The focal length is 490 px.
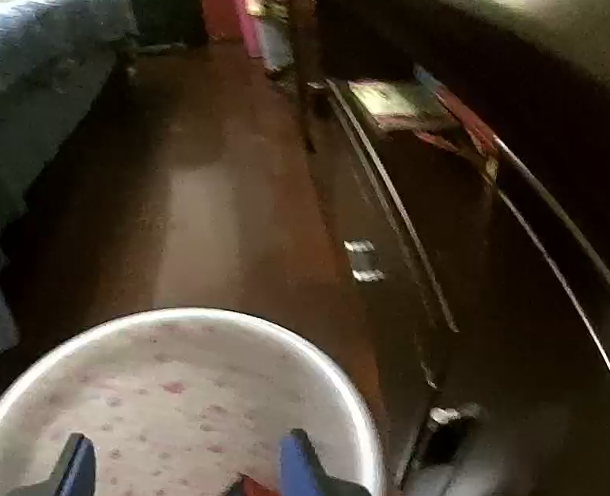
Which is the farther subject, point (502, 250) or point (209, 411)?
point (209, 411)

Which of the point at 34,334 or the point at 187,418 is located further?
the point at 34,334

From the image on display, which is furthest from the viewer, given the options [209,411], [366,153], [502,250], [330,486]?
[366,153]

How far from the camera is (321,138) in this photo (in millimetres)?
1005

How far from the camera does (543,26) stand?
0.178 metres

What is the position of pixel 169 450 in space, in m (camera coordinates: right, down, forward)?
(-0.107, 0.165, 0.362)

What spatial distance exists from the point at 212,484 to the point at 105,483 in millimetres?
109

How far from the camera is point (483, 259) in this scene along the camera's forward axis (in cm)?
29.1

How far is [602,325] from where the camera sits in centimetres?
16.9

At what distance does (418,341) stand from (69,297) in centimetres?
79.8

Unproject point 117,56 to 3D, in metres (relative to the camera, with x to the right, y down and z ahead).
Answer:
(-0.719, -0.814, 1.792)

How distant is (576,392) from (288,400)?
18.1cm

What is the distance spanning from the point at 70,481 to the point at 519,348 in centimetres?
23.7

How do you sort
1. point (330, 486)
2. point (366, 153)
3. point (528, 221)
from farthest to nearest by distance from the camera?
point (366, 153), point (528, 221), point (330, 486)

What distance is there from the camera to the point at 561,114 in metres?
0.183

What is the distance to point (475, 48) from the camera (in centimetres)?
25.4

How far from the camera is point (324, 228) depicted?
111.4 cm

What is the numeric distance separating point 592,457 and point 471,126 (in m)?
0.535

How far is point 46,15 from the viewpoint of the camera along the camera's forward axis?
3.300ft

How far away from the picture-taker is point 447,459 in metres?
0.372

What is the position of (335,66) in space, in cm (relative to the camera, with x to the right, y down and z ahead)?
(6.5, -32.2, 82.6)

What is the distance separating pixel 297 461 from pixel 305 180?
121.8 centimetres
